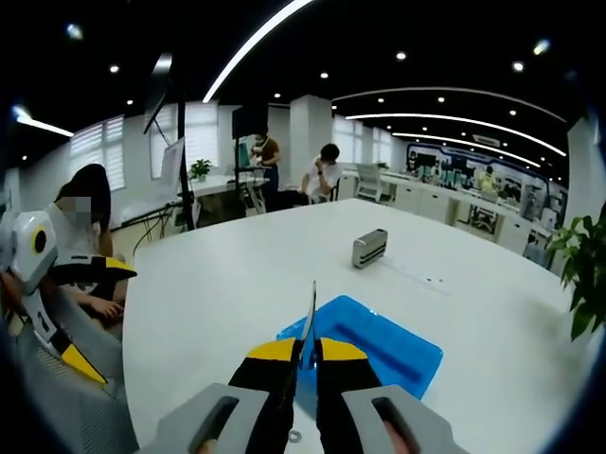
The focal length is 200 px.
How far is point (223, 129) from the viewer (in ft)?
12.500

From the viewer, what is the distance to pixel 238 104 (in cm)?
370.7

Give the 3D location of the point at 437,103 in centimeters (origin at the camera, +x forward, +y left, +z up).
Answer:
(280.9, -289.1, 303.1)

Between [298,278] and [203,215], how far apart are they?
239.7 cm

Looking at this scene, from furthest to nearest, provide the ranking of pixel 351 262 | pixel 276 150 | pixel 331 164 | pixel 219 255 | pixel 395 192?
pixel 395 192 > pixel 276 150 > pixel 331 164 > pixel 219 255 > pixel 351 262

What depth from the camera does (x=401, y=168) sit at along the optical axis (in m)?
5.768

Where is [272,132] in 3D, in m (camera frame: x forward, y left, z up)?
(4.267, 0.782, 2.660)

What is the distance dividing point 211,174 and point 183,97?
3892 mm

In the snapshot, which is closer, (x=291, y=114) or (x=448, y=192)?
(x=448, y=192)

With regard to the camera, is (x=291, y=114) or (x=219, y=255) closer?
(x=219, y=255)

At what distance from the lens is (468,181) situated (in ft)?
11.629

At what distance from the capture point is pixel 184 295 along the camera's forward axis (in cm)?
33.4

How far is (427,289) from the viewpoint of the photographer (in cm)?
35.9

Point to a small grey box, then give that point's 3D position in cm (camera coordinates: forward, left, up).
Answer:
[369, 248], at (43.5, -14.7, -1.2)

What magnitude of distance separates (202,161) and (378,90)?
3.559 m

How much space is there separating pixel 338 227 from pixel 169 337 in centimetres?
60.5

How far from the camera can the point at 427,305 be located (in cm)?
31.8

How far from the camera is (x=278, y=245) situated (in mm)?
554
